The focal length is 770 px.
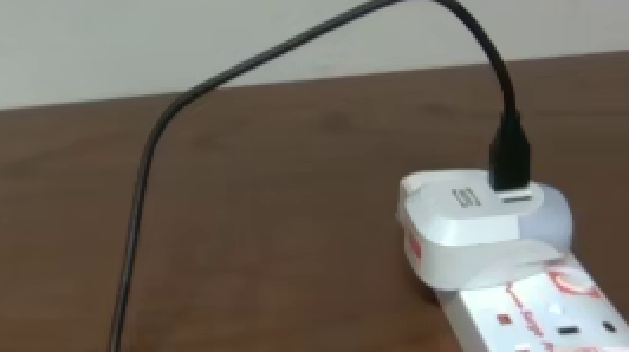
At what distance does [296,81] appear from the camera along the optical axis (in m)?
0.622

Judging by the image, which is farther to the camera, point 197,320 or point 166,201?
point 166,201

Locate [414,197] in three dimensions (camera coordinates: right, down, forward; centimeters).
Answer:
(4.5, 1.0, 36.1)

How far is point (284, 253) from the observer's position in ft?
1.362

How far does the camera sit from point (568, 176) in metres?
0.482

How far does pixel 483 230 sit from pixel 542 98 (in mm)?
268

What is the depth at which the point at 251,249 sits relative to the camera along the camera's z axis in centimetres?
42.0

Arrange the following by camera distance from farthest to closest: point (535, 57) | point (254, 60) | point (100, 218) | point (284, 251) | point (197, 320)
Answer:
point (535, 57) > point (254, 60) > point (100, 218) > point (284, 251) > point (197, 320)

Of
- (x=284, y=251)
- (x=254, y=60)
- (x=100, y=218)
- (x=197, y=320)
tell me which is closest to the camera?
(x=197, y=320)

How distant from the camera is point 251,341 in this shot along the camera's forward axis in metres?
0.355

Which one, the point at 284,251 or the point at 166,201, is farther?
the point at 166,201

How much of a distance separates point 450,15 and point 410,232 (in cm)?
31.4

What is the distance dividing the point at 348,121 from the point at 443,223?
8.69 inches

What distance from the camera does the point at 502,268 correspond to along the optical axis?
0.348 m

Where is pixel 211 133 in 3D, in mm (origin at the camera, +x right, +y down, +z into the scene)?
(-74, -30, 546)

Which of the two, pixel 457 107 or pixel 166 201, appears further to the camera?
pixel 457 107

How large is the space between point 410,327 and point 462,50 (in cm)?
33.5

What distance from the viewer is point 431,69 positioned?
62.9cm

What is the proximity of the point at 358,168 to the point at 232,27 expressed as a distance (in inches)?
6.89

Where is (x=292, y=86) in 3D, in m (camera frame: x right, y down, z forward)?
(-0.019, -0.070, 0.613)

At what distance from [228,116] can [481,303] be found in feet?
0.922

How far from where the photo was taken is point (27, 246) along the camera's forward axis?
0.426 meters

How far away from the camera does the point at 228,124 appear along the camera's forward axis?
1.827 feet
